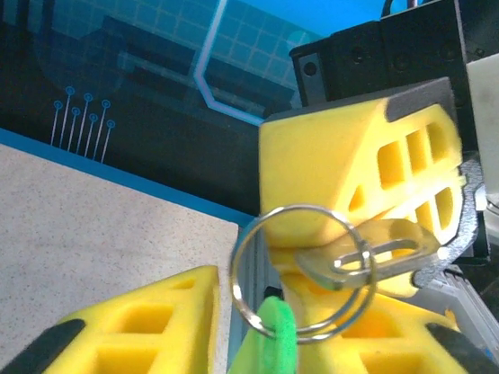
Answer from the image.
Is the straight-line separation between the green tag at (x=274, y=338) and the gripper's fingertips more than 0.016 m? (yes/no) Yes
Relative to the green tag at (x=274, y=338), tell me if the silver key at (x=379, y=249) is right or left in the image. Right
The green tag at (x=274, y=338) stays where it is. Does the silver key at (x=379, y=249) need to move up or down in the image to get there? Down
